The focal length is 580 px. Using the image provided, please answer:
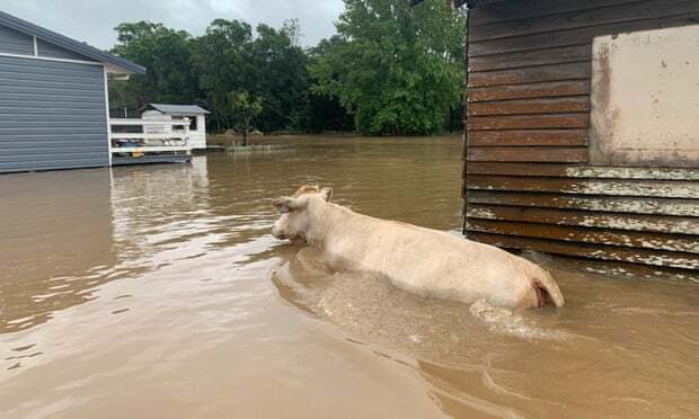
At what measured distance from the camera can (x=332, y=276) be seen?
20.9 feet

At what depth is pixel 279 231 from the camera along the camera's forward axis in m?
7.85

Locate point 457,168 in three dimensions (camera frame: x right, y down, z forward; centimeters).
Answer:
(381, -146, 2053)

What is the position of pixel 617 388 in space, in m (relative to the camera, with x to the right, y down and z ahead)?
(1.72, 1.15, 3.72)

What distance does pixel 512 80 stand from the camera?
7.35 m

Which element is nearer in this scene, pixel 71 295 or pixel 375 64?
pixel 71 295

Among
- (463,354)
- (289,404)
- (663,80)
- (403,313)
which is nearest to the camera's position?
(289,404)

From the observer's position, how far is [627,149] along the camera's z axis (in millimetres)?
6484

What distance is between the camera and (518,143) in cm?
735

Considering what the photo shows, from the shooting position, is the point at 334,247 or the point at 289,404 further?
the point at 334,247

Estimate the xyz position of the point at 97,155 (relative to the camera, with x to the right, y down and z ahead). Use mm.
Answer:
(-9622, -2045, 22141)

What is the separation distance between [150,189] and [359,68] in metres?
49.1

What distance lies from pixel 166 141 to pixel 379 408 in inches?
942

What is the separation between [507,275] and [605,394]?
4.90 ft

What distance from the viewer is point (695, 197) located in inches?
235

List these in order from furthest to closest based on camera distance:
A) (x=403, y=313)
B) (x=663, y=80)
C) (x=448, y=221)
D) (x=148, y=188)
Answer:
(x=148, y=188) → (x=448, y=221) → (x=663, y=80) → (x=403, y=313)

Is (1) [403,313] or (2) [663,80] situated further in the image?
(2) [663,80]

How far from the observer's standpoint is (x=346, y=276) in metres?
6.18

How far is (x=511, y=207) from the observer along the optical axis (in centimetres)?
747

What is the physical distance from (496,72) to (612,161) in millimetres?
1872

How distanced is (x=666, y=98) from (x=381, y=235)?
336 centimetres

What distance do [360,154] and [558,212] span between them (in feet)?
75.8

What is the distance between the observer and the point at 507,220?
296 inches
